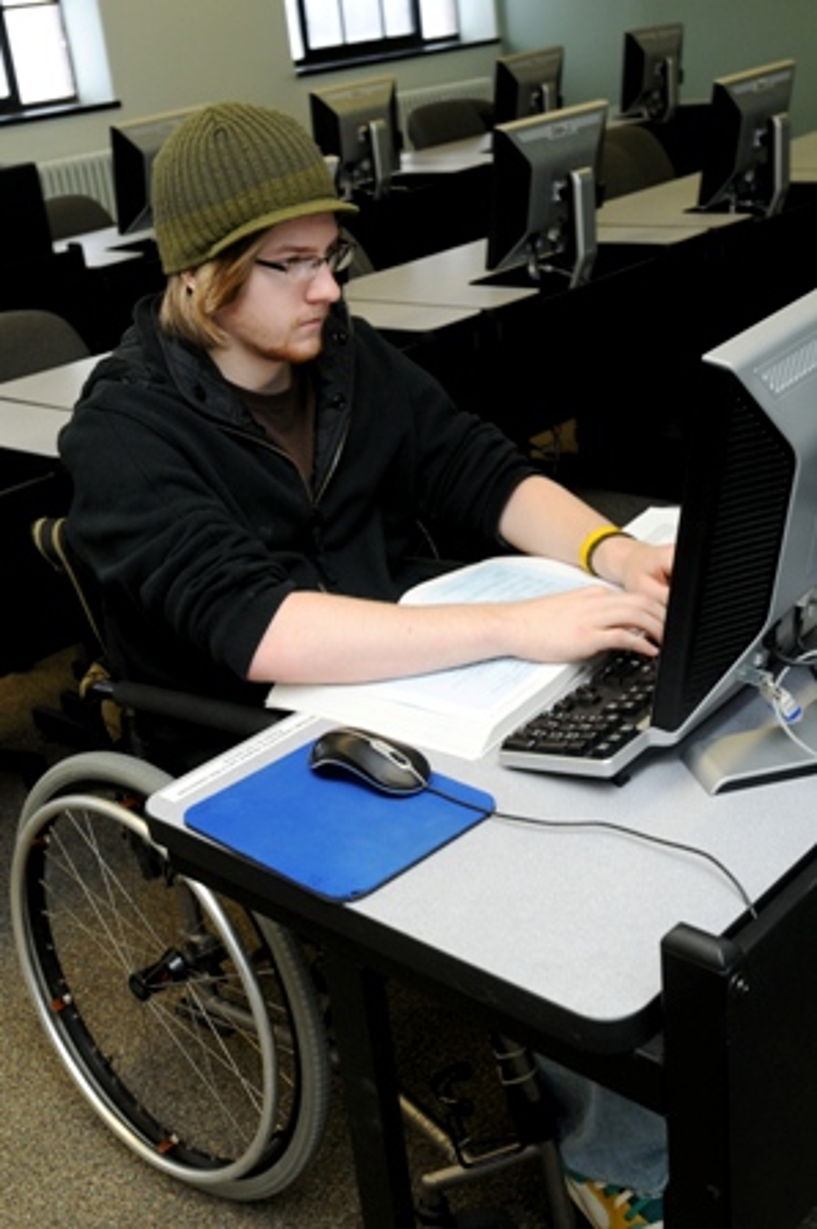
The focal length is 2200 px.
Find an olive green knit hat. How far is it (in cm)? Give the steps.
Pixel: (234, 182)
Edge pixels: (154, 215), (316, 146)
Apparent size = √((316 − 154)² + (215 − 146)²) = 176 px
Actual size ≈ 20.0 cm
Depth = focal length × actual size / apparent size = 2200 × 20.0 / 176 = 250.0 cm
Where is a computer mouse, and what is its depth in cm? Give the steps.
Pixel: (371, 761)
Edge pixels: (313, 744), (429, 774)
Apparent size = √((429 − 313)² + (774 − 744)²) = 120 px
Actual size ≈ 11.7 cm
Depth = focal length × actual size / apparent size = 2200 × 11.7 / 120 = 214.5 cm
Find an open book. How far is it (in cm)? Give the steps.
Pixel: (481, 684)
Edge pixels: (366, 728), (673, 530)
Apparent size = √((673 − 366)² + (728 − 530)²) = 365 px
Actual size ≈ 38.7 cm
Depth = focal length × actual size / apparent size = 2200 × 38.7 / 365 = 233.3 cm
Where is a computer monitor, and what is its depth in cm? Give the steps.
Pixel: (546, 193)
Edge pixels: (535, 281), (563, 108)
Apparent size = √((563 − 535)² + (281 − 108)²) = 175 px
Actual size ≈ 36.2 cm
Depth = focal length × actual size / apparent size = 2200 × 36.2 / 175 = 455.1 cm
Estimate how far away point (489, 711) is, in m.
2.295
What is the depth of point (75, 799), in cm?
258.0
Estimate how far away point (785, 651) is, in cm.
216.9
